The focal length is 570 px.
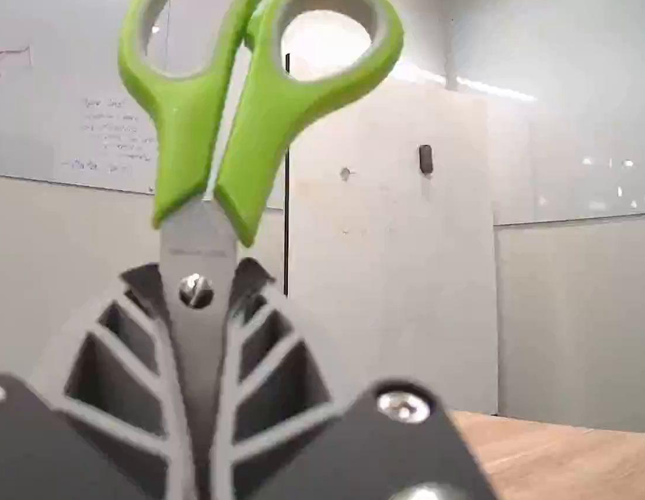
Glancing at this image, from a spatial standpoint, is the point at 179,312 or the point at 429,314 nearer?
the point at 179,312

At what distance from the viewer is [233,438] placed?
8.1cm

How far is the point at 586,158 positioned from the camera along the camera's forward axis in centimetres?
269.6

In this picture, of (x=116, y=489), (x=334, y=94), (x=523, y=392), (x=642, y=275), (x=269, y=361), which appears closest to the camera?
(x=116, y=489)

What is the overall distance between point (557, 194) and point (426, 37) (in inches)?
43.29

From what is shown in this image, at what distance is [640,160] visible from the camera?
2.512 m

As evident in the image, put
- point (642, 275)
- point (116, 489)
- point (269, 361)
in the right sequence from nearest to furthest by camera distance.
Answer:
point (116, 489)
point (269, 361)
point (642, 275)

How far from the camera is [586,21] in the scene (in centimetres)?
266.4

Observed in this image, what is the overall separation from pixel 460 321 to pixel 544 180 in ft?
2.610

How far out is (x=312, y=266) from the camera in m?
2.205

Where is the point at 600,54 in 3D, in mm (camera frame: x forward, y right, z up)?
(2623, 1306, 858)

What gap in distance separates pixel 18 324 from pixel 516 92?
100.48 inches

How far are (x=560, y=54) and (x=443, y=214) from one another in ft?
3.303

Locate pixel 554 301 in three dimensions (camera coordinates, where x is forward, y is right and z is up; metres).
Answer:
(2.807, 1.066, -0.242)

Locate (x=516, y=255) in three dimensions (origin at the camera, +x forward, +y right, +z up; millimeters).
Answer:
(2954, 950, -34)

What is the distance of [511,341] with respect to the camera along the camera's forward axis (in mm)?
2964

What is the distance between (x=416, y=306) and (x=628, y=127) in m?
1.208

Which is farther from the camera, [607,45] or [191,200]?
[607,45]

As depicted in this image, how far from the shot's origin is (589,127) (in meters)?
2.685

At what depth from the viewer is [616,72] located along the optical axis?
2.575 meters

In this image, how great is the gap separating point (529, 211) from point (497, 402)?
3.043 feet

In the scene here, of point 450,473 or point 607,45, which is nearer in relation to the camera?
point 450,473

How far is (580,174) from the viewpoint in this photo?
2717 mm
